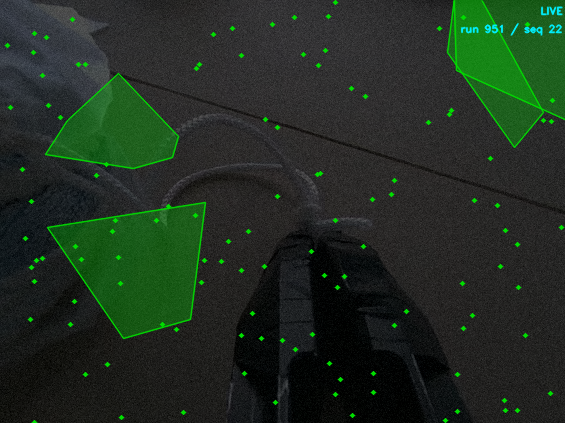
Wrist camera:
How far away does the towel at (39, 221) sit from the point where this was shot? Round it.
0.09 m.

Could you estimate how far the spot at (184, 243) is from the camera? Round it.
0.12 m.

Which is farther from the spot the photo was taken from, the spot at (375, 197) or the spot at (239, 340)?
The spot at (375, 197).

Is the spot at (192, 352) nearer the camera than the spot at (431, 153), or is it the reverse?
The spot at (192, 352).

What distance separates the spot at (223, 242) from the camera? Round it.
0.11 m.

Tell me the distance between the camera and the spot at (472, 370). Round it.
0.08 m.

